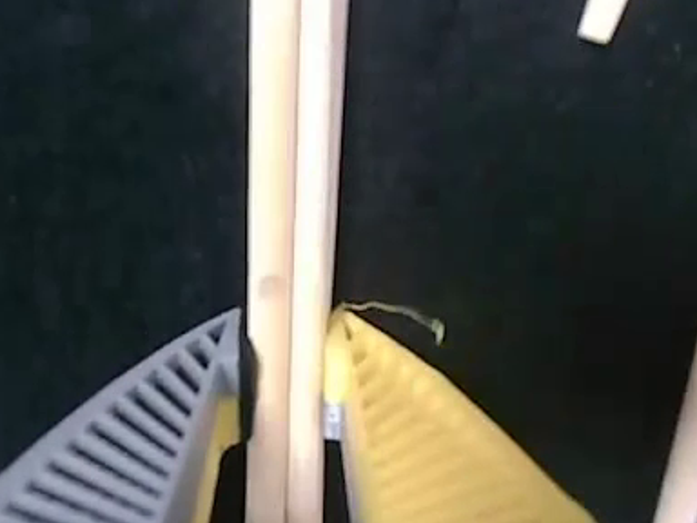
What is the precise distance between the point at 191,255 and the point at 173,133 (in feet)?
0.061

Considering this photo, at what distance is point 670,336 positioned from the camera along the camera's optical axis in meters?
0.125

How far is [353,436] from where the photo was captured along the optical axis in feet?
0.349

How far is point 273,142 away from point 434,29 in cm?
2.7

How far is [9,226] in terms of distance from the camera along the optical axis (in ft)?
0.400

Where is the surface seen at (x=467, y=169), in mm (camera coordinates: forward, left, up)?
(118, -17, 13)

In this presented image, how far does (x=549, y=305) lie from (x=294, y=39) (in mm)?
54

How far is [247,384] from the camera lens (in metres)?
0.122

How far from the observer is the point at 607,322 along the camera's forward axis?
0.125 metres

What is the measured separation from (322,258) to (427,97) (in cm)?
2.7

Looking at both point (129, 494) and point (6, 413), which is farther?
point (6, 413)

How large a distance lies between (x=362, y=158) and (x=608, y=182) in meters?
0.035

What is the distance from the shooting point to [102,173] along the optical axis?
11.9 cm

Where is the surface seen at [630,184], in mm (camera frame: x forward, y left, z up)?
(117, -39, 11)

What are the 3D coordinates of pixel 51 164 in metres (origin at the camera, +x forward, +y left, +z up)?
(0.119, 0.044, 0.014)

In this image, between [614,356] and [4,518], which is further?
[614,356]

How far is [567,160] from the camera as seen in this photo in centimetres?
11.7

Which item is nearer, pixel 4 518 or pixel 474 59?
pixel 4 518

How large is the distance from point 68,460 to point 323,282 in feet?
0.140

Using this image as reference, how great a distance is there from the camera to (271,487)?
0.127 meters

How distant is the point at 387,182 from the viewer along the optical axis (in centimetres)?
12.0
